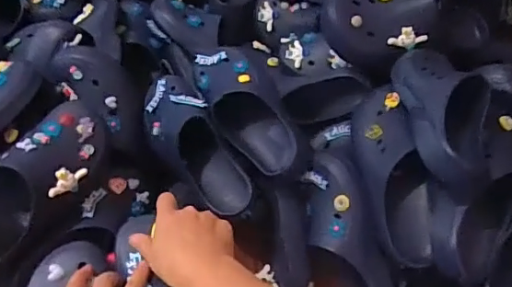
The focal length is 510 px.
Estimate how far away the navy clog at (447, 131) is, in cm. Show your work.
Endpoints: (418, 48), (474, 194)
Actual size ≈ 22.5 cm
Apparent size = √((474 − 418)² + (194 − 48)²) = 156 px
Distance = focal length × actual size ÷ apparent size = 510 × 22.5 ÷ 156 = 73.6 cm
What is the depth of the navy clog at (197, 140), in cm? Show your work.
Endpoints: (156, 78), (235, 215)
Actual size ≈ 25.7 cm
Apparent size = √((235 − 156)² + (215 − 78)²) = 158 px
Distance = focal length × actual size ÷ apparent size = 510 × 25.7 ÷ 158 = 83.0 cm
